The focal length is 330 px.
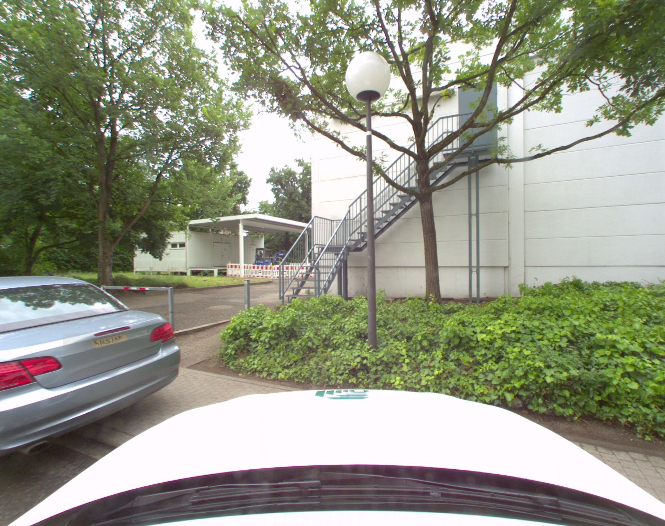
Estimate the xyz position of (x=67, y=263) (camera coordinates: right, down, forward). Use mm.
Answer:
(-25382, 64, 31945)

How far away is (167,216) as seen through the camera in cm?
1600

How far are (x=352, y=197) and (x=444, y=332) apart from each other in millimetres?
8039

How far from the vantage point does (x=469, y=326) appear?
3888 mm

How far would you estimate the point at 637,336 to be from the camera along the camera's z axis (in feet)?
10.3

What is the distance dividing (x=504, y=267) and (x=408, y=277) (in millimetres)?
2745

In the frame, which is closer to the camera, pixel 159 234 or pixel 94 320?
pixel 94 320

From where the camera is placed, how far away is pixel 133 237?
1456 centimetres

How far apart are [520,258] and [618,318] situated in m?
6.15

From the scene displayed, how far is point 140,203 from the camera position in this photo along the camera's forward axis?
14.2 meters

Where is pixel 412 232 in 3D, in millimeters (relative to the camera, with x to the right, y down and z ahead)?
(2533, -956, 10289)

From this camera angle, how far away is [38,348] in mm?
2393

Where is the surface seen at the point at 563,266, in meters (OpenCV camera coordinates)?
(6.26, 0.10, 8.74)

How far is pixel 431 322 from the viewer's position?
5.01m

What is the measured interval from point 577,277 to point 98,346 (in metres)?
8.65

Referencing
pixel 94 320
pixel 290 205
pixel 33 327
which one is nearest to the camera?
pixel 33 327

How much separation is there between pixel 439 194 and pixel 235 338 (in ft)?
24.7

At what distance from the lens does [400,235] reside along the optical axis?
10490 mm

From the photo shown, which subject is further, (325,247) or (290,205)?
(290,205)

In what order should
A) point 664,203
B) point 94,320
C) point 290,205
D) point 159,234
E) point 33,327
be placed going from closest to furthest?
point 33,327 < point 94,320 < point 664,203 < point 159,234 < point 290,205

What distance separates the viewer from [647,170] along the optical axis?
7.94m

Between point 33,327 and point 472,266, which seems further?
point 472,266

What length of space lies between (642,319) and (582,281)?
18.1 ft
